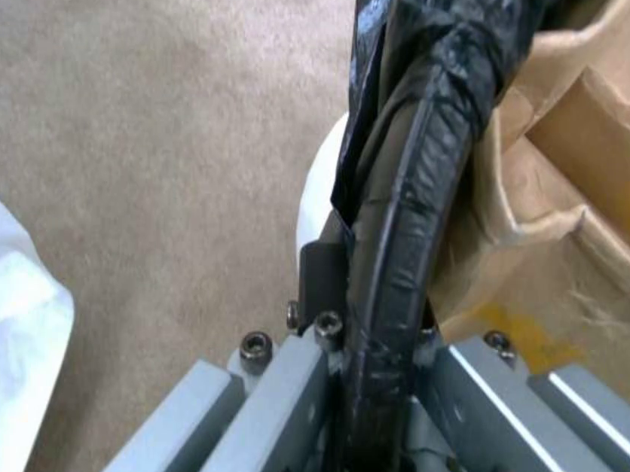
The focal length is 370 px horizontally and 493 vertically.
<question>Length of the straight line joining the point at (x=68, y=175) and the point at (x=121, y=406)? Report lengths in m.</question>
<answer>approx. 0.25 m</answer>
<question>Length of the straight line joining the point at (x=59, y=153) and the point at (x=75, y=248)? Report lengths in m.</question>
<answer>approx. 0.12 m</answer>
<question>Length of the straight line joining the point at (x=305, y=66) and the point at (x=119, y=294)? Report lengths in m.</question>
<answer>approx. 0.44 m</answer>
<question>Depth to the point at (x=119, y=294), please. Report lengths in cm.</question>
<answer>approx. 45 cm</answer>
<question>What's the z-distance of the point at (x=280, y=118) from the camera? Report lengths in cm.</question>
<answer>approx. 63 cm</answer>
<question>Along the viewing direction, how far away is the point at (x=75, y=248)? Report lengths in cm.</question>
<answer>approx. 46 cm</answer>
